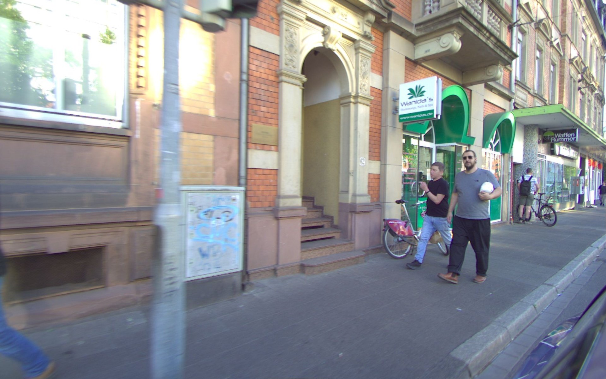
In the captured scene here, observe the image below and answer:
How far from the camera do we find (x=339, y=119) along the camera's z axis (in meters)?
5.93

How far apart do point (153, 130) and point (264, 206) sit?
1.74 metres

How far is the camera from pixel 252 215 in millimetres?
4248

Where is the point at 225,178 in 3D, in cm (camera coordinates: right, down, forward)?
(-95, -9, 404)

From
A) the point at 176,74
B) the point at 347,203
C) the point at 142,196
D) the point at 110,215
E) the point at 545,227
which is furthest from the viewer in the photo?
the point at 545,227

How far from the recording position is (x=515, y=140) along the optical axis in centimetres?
1141

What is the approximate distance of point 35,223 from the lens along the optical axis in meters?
2.75

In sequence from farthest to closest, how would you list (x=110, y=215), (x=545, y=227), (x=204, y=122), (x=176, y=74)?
(x=545, y=227)
(x=204, y=122)
(x=110, y=215)
(x=176, y=74)

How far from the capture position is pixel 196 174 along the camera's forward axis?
150 inches

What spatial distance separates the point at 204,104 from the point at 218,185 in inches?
39.2

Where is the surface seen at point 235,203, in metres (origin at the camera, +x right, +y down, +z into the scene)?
(-0.75, 0.20, 3.69)

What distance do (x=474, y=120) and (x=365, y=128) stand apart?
15.6ft

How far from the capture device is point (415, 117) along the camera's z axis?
18.9 ft

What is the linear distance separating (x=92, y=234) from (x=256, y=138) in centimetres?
220

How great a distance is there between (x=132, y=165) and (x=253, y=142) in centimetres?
152

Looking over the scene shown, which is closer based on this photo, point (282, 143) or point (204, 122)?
point (204, 122)

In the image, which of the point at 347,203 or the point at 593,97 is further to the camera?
the point at 593,97

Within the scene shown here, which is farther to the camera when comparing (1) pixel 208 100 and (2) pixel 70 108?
(1) pixel 208 100

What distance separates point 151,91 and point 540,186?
1297 cm

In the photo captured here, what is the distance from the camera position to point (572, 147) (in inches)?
627

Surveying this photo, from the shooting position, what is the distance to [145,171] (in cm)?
343

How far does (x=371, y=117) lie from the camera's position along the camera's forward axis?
5.95 metres

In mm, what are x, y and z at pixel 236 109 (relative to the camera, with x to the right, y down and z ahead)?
(-820, -969, 4130)
